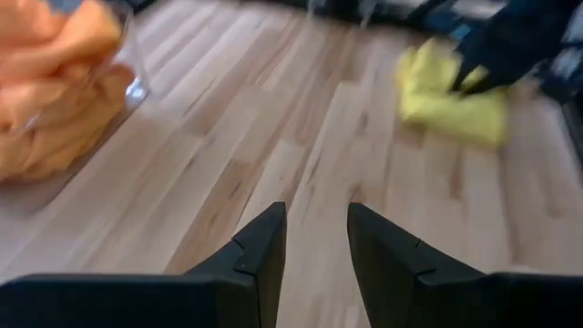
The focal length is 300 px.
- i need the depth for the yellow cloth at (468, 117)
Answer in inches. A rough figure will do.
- 15 inches
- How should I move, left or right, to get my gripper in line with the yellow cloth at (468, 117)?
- Right
